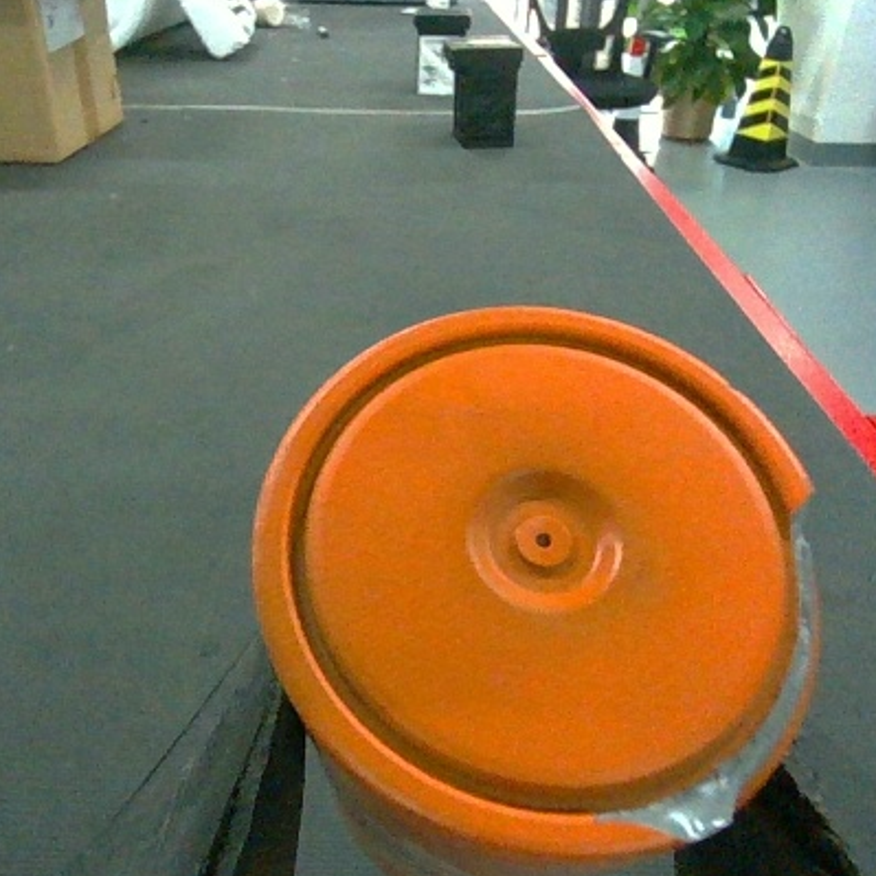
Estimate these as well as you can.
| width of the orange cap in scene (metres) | 0.042 |
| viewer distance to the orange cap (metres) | 0.068 |
